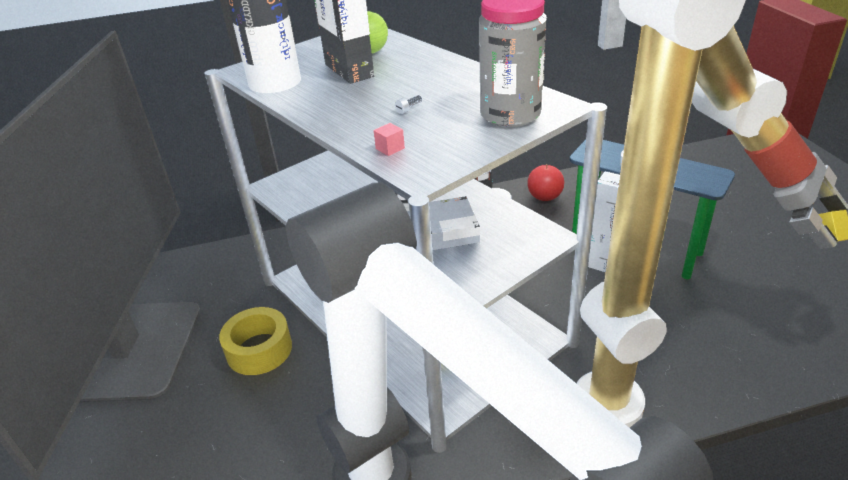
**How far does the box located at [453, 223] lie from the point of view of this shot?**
93.6 cm

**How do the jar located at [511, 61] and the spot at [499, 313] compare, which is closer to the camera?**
The jar located at [511, 61]

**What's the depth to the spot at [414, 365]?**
104.1 cm

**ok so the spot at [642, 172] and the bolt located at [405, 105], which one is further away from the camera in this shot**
The bolt located at [405, 105]

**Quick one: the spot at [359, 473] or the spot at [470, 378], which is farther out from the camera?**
The spot at [359, 473]

